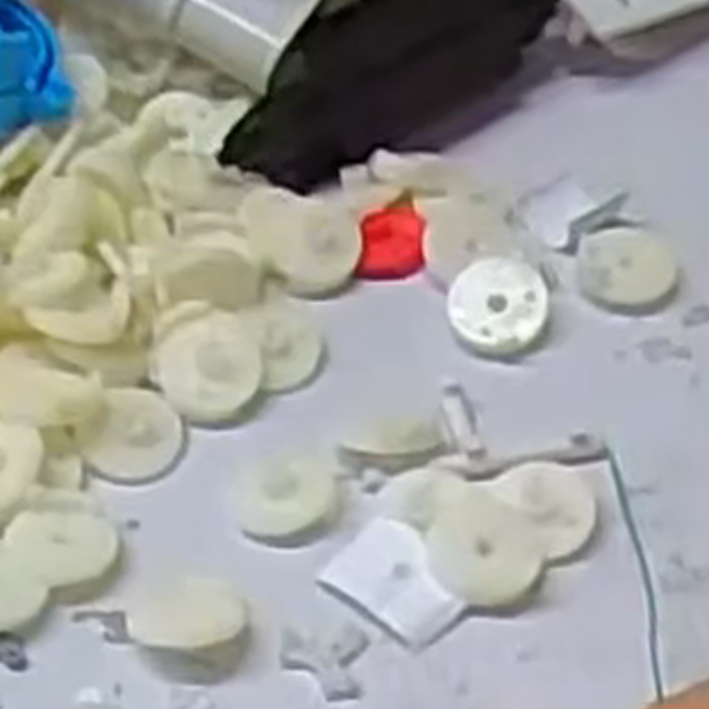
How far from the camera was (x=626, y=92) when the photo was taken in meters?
0.484

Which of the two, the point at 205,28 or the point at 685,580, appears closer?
the point at 685,580

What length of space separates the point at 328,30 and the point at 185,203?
2.45 inches

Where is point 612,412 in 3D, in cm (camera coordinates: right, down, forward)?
(5.7, 1.3, 39.1)

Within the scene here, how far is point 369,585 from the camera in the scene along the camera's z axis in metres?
0.350

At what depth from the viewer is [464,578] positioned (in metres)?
0.349

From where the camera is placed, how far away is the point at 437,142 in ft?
1.518

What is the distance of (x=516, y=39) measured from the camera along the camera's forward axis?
47.7 centimetres

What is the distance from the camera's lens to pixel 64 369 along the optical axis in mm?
385

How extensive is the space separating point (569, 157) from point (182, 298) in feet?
0.378

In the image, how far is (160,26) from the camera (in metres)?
0.462

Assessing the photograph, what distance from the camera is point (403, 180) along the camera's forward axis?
439 millimetres

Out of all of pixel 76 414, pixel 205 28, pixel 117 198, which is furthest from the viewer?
pixel 205 28

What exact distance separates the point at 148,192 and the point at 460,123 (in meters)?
0.094

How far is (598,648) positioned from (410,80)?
0.562 ft

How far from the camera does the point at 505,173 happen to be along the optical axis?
17.61 inches

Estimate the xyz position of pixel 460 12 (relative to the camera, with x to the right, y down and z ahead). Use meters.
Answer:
(0.027, -0.088, 0.467)

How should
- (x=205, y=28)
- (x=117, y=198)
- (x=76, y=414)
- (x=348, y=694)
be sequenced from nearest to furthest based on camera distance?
(x=348, y=694) → (x=76, y=414) → (x=117, y=198) → (x=205, y=28)

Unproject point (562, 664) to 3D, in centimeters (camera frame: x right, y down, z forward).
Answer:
(4.1, 6.1, 34.2)

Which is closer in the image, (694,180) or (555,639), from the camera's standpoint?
(555,639)

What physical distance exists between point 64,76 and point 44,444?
0.351ft

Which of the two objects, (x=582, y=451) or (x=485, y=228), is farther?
(x=485, y=228)

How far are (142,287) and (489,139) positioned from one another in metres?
0.110
